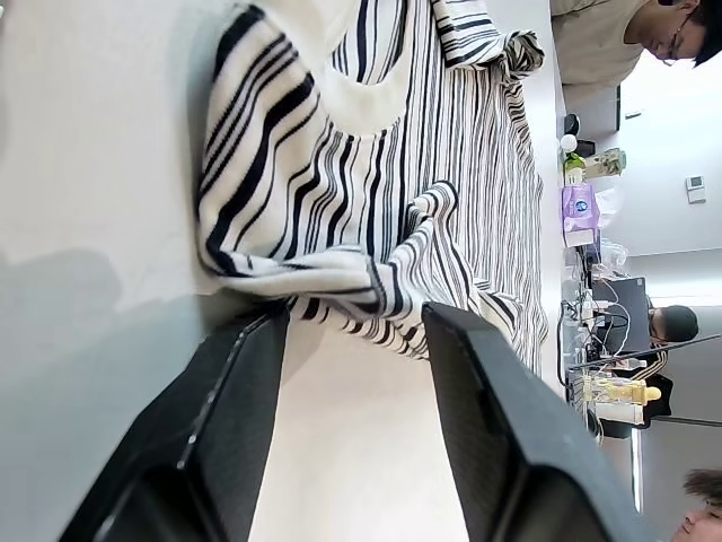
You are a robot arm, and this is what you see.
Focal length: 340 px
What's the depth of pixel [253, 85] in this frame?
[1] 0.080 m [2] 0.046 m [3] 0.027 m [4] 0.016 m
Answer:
[1]
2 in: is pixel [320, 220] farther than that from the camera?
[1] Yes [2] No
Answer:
[1]
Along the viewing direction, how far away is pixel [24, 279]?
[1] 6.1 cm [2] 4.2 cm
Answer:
[1]
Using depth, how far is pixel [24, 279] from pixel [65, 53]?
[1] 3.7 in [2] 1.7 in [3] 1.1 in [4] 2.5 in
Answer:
[2]
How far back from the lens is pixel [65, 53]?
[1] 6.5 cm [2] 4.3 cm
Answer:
[1]
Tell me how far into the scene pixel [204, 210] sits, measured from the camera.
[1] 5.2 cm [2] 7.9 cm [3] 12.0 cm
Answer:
[2]
